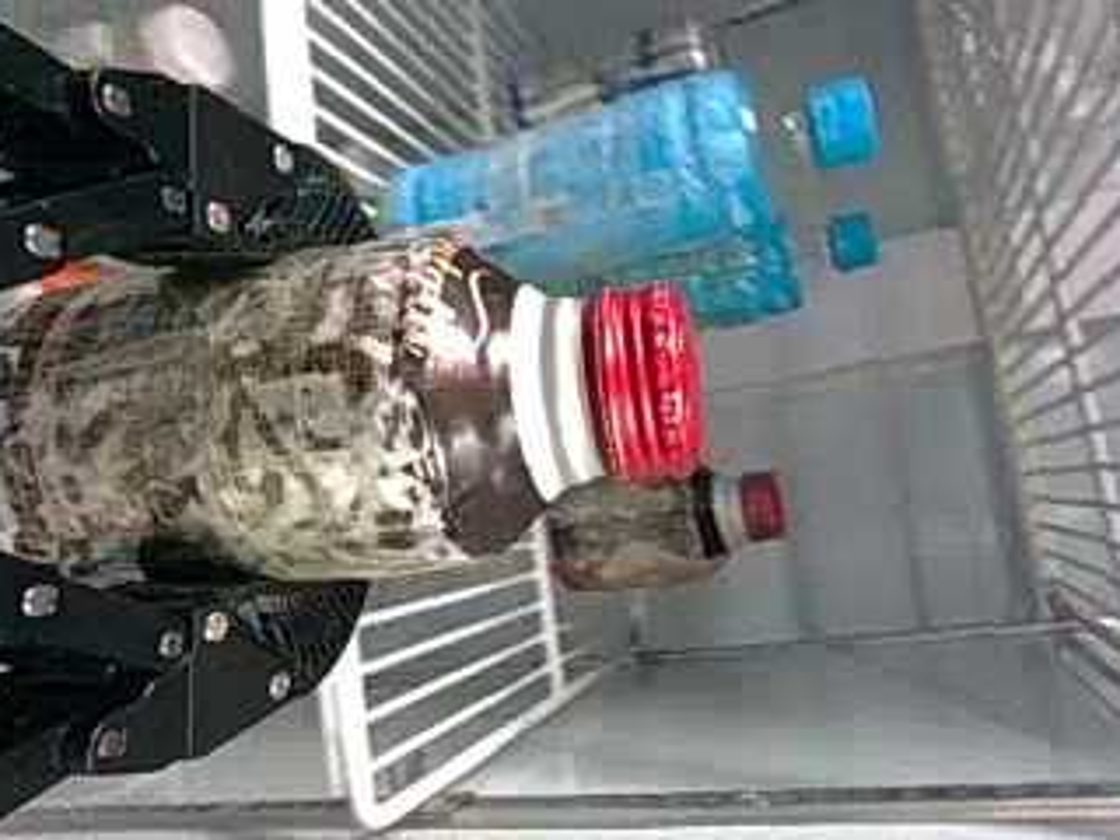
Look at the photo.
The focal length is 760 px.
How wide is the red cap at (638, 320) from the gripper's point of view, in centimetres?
2.1 cm

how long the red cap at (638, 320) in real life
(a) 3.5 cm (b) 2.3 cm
a

